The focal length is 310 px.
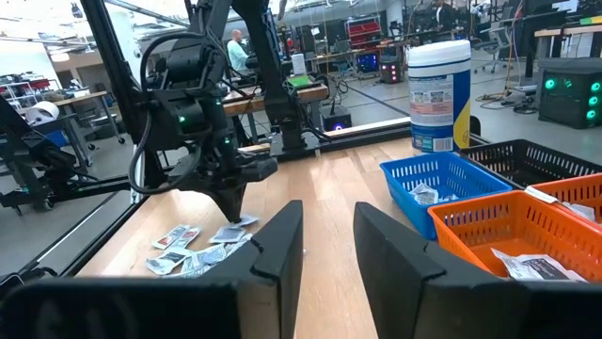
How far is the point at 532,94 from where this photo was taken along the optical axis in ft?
9.991

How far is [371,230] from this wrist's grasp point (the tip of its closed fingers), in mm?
25

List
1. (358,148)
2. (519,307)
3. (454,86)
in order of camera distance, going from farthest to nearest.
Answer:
(358,148) > (454,86) > (519,307)

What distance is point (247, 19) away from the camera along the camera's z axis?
0.607 meters

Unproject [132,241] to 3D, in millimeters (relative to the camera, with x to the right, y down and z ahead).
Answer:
(-279, 117, 500)

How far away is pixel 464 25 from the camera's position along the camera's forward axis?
13.698ft

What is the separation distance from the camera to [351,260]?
0.383 m

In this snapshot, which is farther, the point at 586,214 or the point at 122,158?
the point at 122,158

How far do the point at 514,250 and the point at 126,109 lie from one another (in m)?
0.717

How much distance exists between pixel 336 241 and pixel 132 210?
42.2 cm

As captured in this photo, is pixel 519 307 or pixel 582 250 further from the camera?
pixel 582 250

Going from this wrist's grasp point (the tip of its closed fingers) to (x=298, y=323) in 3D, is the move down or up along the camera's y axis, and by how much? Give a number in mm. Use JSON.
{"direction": "down", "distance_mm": 135}

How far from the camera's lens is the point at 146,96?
387 millimetres

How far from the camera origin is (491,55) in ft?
14.769

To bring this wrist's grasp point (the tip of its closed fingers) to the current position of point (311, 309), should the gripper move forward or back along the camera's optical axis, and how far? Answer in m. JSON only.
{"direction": "forward", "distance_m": 0.212}

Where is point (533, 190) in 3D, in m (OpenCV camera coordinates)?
(0.265, 0.023, 0.343)

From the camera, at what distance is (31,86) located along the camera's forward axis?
11.414 feet

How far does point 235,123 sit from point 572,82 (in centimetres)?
263.1

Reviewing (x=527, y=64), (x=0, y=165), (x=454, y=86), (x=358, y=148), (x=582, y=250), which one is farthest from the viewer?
(x=527, y=64)

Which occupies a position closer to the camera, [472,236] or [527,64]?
[472,236]

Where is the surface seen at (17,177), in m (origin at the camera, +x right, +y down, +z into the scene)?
(-2.190, 0.051, 2.328)

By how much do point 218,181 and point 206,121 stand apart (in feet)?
0.294

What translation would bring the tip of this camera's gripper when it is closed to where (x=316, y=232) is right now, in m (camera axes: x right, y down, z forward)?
(0.012, 0.072, 0.345)

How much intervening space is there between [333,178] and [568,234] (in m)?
0.382

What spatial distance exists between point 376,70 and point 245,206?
14.533 feet

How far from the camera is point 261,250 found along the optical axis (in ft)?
0.224

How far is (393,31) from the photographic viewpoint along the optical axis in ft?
14.072
